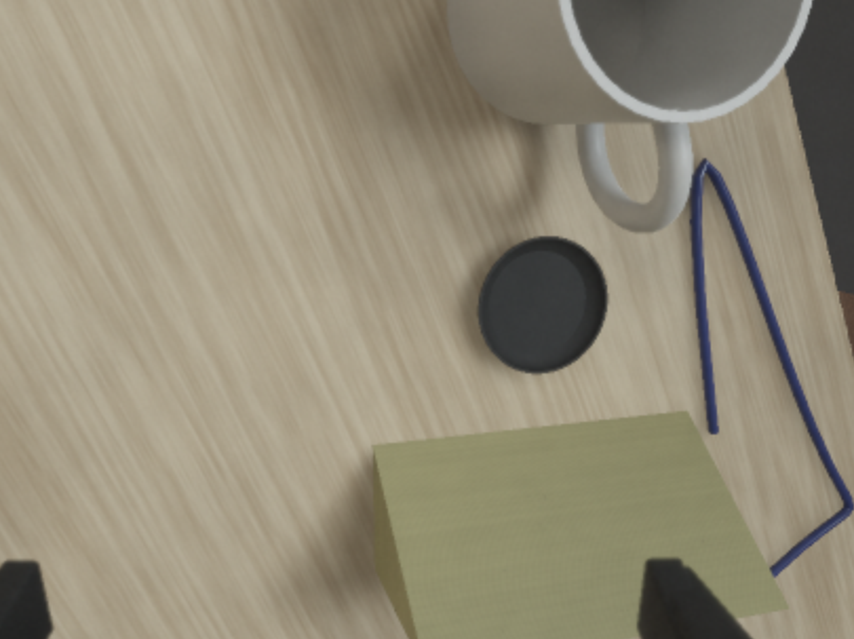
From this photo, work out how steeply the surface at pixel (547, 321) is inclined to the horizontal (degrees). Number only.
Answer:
0
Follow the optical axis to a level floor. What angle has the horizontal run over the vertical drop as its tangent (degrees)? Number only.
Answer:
21
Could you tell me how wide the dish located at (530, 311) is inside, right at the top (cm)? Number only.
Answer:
5
